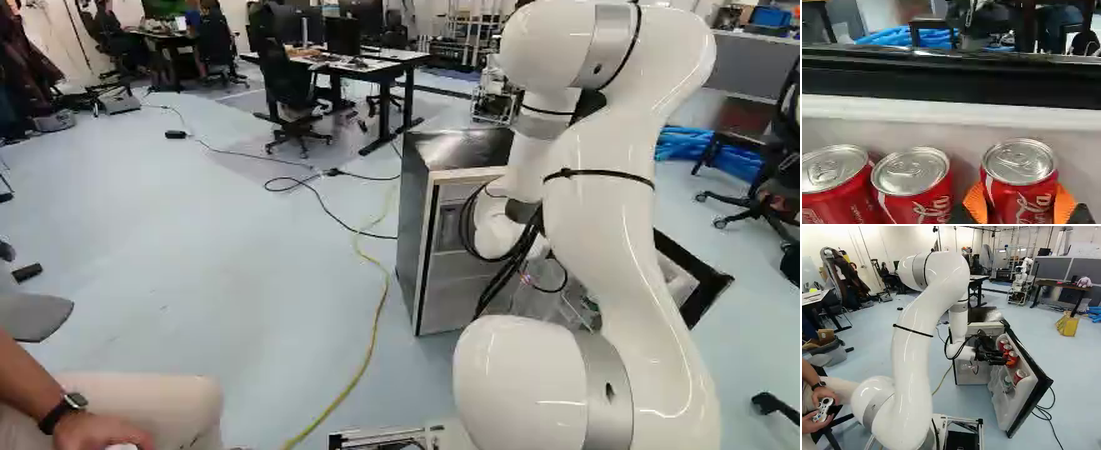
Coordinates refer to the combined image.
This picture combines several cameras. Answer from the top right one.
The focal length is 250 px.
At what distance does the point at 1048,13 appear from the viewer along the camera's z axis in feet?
8.385

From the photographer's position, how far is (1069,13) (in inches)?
100.01

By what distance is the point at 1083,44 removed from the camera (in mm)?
2375

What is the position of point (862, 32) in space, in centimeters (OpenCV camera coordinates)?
(-100.0, -91.6, 356.6)

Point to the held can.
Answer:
[1020,218]

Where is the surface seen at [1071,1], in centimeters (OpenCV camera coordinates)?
(103.4, -97.1, 214.0)

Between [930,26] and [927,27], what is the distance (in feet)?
0.118

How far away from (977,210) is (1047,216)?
5.4 cm

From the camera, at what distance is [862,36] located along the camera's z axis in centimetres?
353.5

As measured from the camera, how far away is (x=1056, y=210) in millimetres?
141

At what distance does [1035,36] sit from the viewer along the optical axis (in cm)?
223.6

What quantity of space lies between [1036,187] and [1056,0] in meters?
2.316

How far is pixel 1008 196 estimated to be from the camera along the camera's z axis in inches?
6.07

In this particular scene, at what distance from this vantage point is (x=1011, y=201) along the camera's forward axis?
0.509ft

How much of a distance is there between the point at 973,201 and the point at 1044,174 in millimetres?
50
